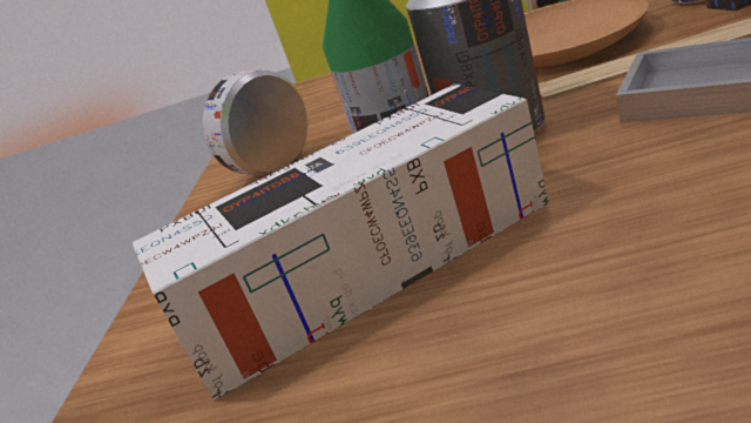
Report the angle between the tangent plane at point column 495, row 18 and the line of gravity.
0 degrees
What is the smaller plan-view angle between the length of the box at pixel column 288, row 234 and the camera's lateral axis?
28 degrees
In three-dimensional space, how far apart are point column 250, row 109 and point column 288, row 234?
9.3 inches
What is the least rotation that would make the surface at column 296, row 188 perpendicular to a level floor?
90 degrees
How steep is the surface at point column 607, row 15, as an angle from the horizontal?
30 degrees
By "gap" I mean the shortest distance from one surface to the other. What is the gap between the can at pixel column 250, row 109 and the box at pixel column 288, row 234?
6.0 inches
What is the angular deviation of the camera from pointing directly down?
64 degrees
